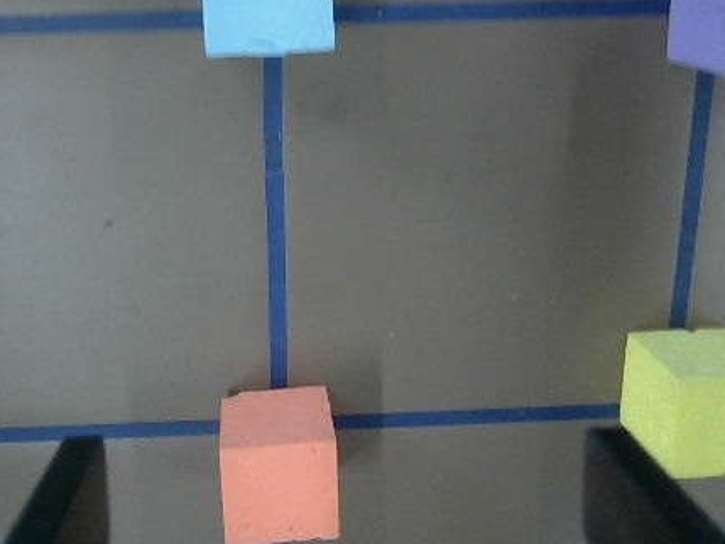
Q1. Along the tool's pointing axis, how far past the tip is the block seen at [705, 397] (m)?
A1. 0.236

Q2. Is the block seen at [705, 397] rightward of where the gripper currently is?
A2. Yes

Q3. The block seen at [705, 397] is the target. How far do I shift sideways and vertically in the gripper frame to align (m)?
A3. right: 0.203, then down: 0.085

